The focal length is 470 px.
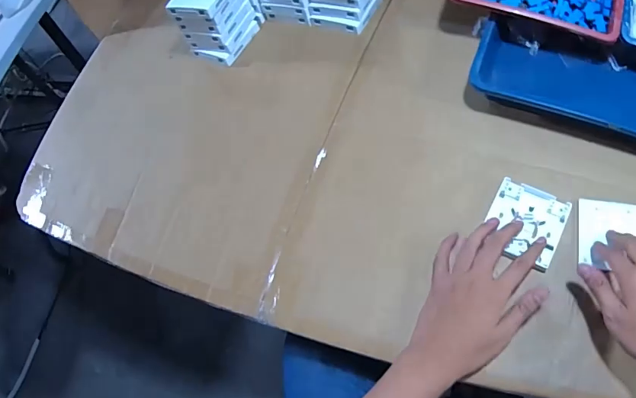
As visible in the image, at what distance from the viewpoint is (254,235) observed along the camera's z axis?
0.594 meters

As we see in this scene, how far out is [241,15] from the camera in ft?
2.290

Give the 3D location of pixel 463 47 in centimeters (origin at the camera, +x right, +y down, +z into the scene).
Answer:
(19.7, -22.1, 62.9)

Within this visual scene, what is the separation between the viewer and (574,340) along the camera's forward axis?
434mm

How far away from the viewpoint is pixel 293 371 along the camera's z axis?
60.8cm

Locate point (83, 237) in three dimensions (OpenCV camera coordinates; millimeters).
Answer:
(-369, 48, 661)

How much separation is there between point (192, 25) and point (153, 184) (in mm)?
243

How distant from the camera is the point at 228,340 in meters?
1.252

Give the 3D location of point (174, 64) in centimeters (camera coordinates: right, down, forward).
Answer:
(-25.3, -22.3, 75.3)

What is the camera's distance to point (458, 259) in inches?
18.92

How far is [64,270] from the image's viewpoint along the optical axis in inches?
61.19

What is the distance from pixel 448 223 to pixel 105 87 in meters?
0.629

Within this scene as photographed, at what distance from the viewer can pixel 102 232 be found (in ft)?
2.141

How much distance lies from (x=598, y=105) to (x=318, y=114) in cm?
37.3

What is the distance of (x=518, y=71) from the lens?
580 mm
